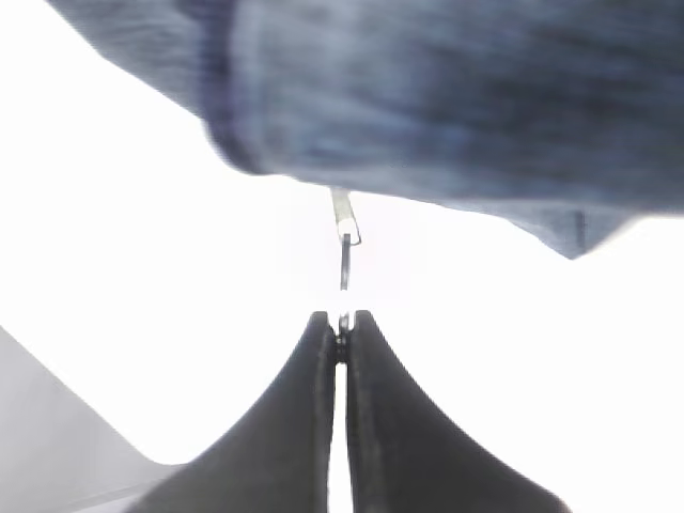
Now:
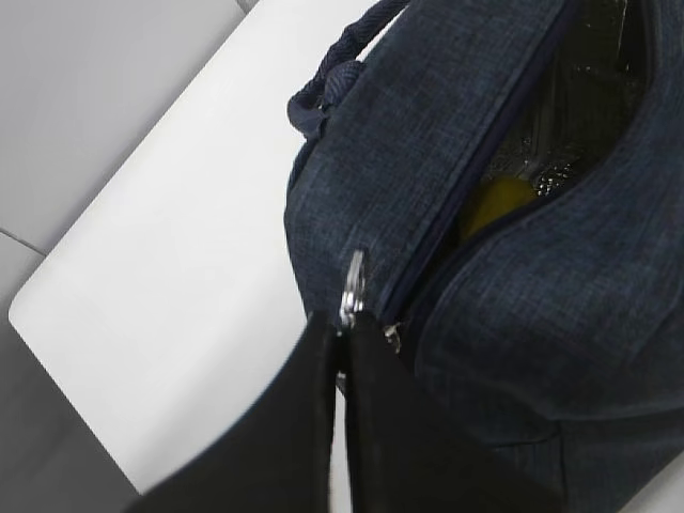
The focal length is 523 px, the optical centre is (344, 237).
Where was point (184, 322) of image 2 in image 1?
[52, 248]
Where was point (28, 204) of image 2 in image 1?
out of view
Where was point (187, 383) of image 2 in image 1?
[75, 323]
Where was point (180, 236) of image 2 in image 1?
[20, 139]
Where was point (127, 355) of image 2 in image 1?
[7, 306]
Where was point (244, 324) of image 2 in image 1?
[116, 230]
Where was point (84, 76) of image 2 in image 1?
out of view
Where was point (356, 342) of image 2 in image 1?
on the gripper
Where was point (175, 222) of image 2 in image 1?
[11, 122]
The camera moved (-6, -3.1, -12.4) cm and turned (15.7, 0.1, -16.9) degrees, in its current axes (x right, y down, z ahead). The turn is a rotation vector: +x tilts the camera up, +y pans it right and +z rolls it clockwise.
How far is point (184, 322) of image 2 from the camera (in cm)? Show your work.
Match in image 1: (52, 248)
Lens distortion: small
With the camera's turn undone = (52, 248) rotated by (-15.7, -0.1, 16.9) degrees = (33, 304)
Parallax in x = 33 − 184 = -151 px
Pixels from centre = 33 − 344 = -311 px
Depth = (focal length × move right − pixels from centre × move ahead) / parallax = (523 × (-6) − (-311) × (-12.4)) / (-151) = (-3138 − 3856.4) / (-151) = -6994.4 / (-151) = 46.3 cm
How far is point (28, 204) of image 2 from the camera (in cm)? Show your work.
Match in image 1: out of view, so can't triangulate
Depth ≈ 57.1 cm
